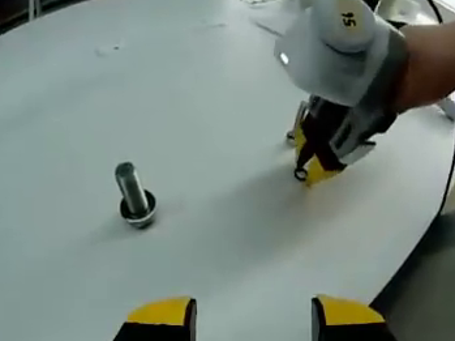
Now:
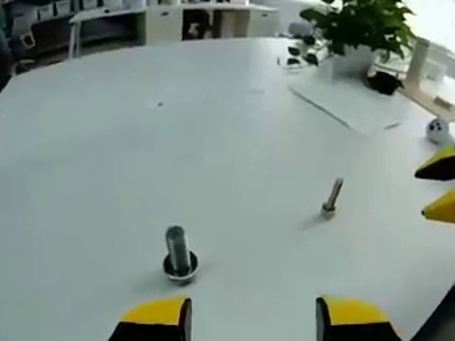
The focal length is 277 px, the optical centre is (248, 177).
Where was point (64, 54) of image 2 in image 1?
[24, 20]
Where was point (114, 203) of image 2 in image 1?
[71, 153]
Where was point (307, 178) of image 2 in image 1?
[270, 106]
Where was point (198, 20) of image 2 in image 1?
out of view
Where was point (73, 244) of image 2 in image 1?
[34, 203]
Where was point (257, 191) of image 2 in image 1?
[218, 123]
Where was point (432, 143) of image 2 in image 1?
hidden
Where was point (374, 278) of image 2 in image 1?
[348, 208]
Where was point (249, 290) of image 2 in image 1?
[213, 227]
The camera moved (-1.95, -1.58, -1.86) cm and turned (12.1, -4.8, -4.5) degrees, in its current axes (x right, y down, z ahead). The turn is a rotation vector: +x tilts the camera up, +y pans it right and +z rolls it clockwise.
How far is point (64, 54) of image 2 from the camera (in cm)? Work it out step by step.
Same point in image 1: (24, 20)
Lens distortion: too large to triangulate
Depth ≈ 375.9 cm
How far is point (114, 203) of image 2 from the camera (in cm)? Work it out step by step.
Same point in image 1: (71, 153)
Lens distortion: too large to triangulate
Depth ≈ 33.9 cm
